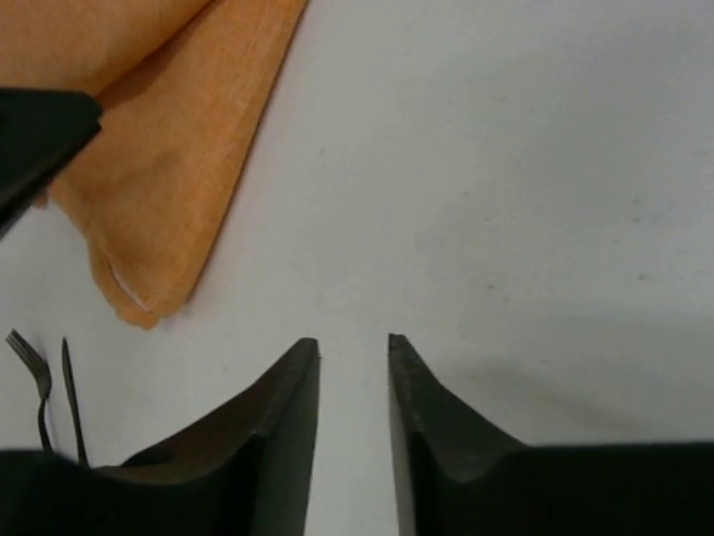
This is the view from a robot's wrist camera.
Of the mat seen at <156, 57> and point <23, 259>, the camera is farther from point <23, 259>.
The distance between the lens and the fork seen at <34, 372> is 18.3 inches.
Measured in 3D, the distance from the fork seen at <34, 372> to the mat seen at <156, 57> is 11.1 inches.
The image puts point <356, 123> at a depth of 9.4 inches.
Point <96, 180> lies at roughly 14.9 inches from the camera.
